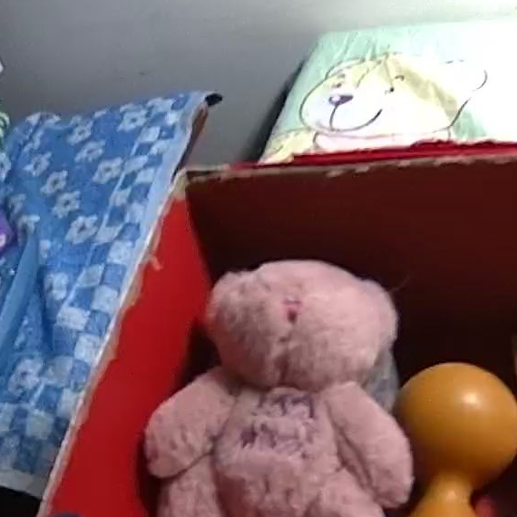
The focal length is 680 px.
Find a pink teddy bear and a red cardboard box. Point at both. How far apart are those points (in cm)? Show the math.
Pink teddy bear: pixel (279, 437), depth ≈ 24.4 cm
Red cardboard box: pixel (134, 381), depth ≈ 24.9 cm
Difference in the image plane ≈ 5.8 cm
Depth difference = 24.9 − 24.4 = 0.5 cm
Distance = √(difference in the image plane² + depth difference²) = √(5.8² + 0.5²) = 5.8 cm
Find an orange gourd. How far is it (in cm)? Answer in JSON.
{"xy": [448, 472], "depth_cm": 26.9}
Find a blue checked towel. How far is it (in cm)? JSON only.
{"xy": [90, 229], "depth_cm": 53.1}
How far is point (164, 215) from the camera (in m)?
0.27
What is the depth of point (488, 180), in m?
0.26
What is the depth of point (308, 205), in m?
0.28
